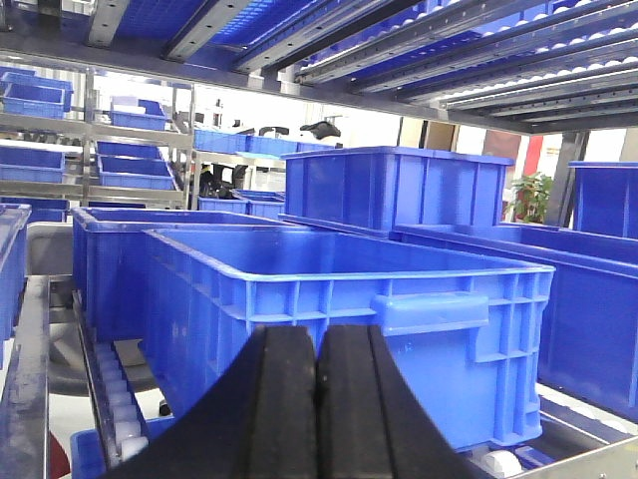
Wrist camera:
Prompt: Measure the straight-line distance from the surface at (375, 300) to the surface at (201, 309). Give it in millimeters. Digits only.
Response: 152

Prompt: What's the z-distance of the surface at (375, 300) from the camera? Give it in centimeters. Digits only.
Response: 38.3

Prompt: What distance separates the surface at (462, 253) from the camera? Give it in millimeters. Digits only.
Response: 575

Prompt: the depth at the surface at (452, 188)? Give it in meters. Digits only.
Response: 0.998

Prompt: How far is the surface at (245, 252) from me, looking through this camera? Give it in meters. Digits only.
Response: 0.730

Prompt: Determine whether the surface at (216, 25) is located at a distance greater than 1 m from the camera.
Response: no

